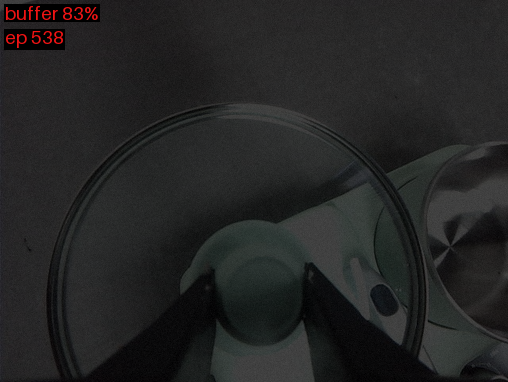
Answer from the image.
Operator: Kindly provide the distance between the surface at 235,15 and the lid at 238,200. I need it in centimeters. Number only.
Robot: 24.0
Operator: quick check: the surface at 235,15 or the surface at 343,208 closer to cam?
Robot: surface at 343,208
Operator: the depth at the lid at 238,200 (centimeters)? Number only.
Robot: 41.0
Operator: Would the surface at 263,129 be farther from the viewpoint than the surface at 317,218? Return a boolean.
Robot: True
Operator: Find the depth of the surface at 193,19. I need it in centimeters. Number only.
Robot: 45.5
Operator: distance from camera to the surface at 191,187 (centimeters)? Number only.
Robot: 40.8
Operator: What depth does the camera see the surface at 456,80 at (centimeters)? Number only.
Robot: 46.8
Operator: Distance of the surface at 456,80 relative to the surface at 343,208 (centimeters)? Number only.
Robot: 25.9
